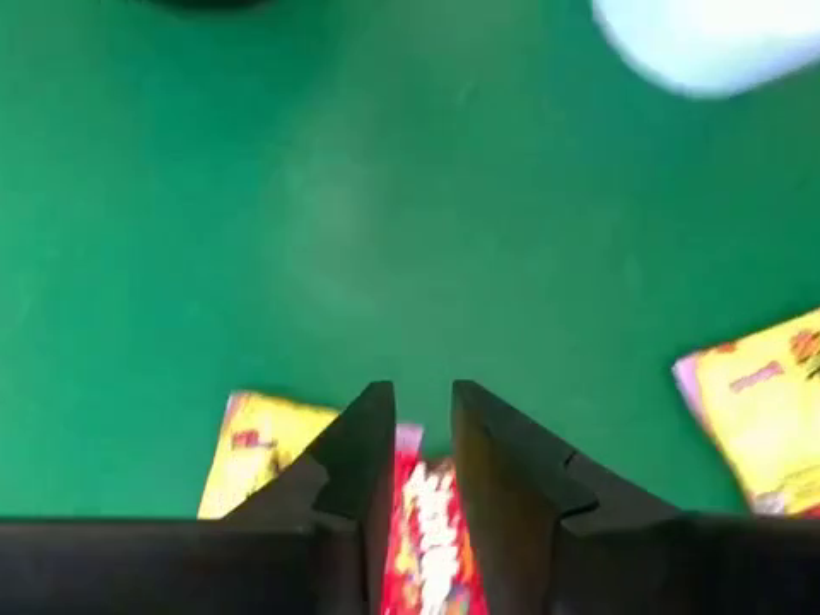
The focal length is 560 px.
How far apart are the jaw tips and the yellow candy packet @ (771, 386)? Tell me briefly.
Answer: About 19.4 centimetres from the yellow candy packet @ (771, 386).
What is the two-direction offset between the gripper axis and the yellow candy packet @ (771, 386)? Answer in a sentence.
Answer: The sideways and vertical offset from the gripper's axis to the yellow candy packet @ (771, 386) is 15.3 centimetres right and 5.2 centimetres down.
